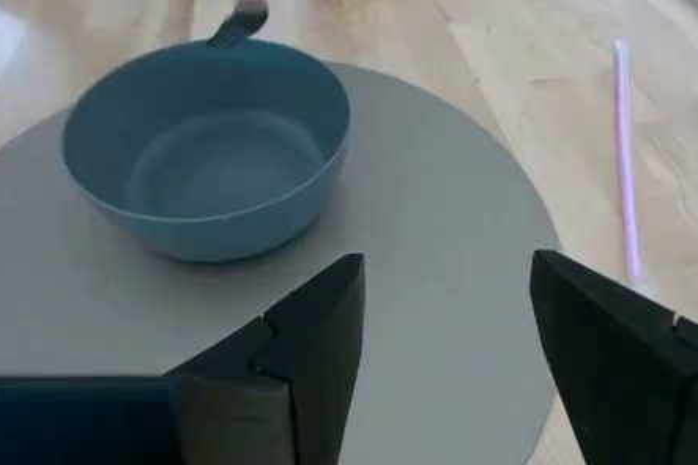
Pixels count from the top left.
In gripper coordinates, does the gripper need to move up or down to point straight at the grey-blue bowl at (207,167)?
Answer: down
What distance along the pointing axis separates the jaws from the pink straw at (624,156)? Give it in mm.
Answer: 274
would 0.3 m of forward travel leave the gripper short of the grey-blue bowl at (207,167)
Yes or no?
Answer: No
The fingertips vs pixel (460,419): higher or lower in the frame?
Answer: Higher
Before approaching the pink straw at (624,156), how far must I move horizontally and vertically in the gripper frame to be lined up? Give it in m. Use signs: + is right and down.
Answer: [0.162, 0.060]
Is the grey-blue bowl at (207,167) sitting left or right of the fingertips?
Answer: left
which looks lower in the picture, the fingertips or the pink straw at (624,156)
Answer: The fingertips
